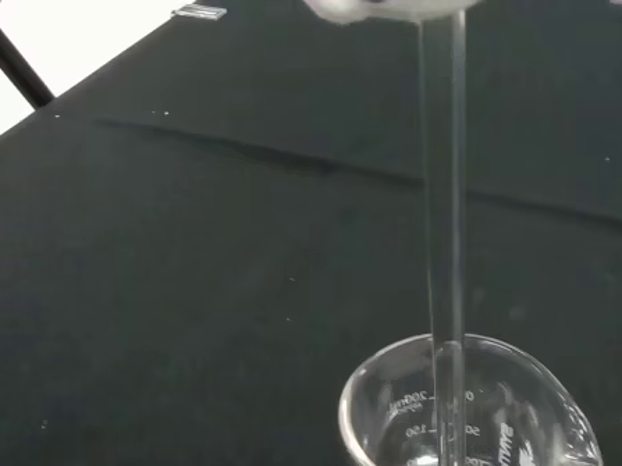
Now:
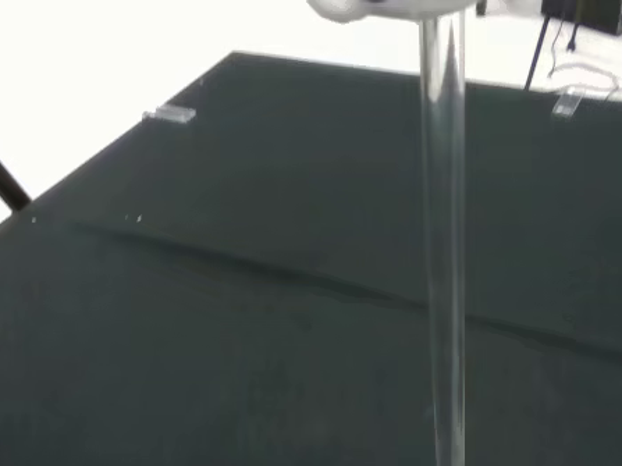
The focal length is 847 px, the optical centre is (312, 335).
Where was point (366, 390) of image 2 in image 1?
[407, 278]
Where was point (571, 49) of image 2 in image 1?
out of view
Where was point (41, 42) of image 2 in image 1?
out of view
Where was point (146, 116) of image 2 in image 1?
[176, 14]
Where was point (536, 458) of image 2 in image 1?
[593, 344]
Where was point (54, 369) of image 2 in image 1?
[77, 259]
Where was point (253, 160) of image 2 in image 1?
[287, 55]
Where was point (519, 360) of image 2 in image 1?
[574, 248]
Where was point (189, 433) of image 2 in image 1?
[218, 321]
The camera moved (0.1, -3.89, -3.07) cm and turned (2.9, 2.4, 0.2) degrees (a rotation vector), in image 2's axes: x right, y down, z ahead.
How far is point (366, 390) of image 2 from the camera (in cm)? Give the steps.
Same point in image 1: (407, 278)
Lens distortion: small
Without the rotation = (407, 278) rotated by (-2.9, -2.4, -0.2) degrees = (371, 321)
Shift in y = 321 - 390 = -69 px
Pixels from centre = 321 - 335 = -14 px
Depth = (focal length * move down - pixels from centre * move ahead) / shift = (847 * (-3.89) - (-14) * (-3.07)) / (-69) = (-3294.83 - 42.98) / (-69) = -3337.81 / (-69) = 48.4 cm
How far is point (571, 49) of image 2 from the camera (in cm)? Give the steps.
Same point in image 1: out of view, so can't triangulate
Estimated depth: about 262.6 cm
